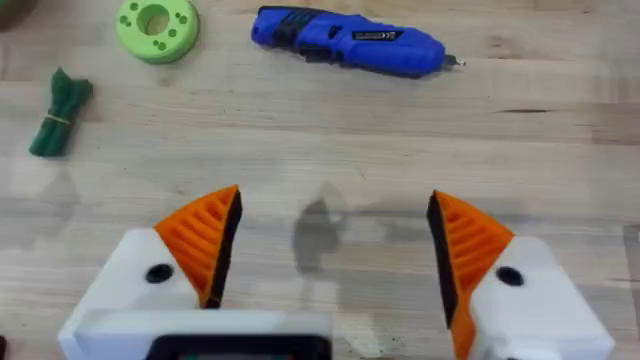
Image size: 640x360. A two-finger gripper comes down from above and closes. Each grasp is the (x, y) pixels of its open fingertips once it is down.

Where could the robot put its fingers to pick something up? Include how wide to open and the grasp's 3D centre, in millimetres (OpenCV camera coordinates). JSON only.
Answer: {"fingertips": [[42, 116], [86, 128]], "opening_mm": 56, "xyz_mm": [-300, -60, 421]}

